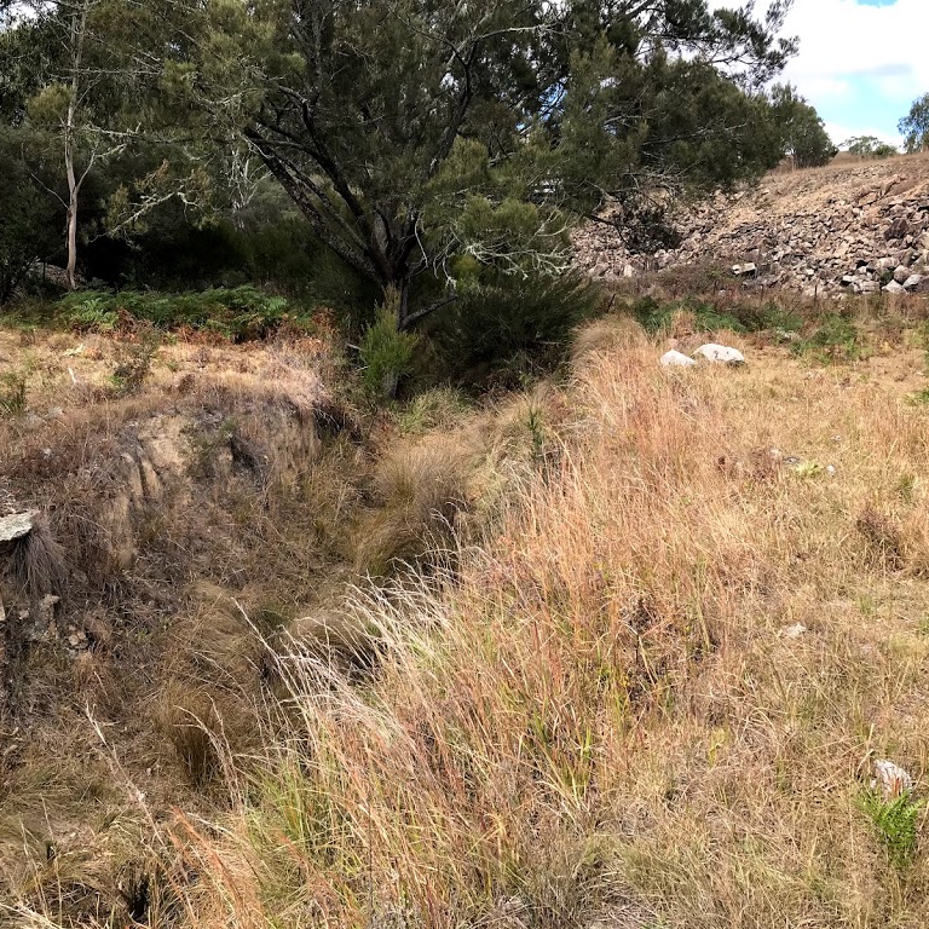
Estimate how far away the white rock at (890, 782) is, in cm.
212.1
